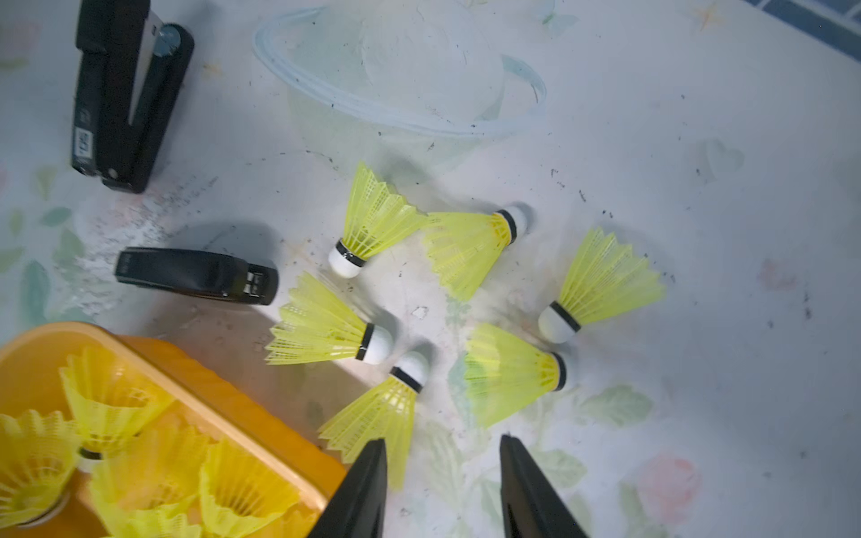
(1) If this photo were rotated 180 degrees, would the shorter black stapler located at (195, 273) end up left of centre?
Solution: no
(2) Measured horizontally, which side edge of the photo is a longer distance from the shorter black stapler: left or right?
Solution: right
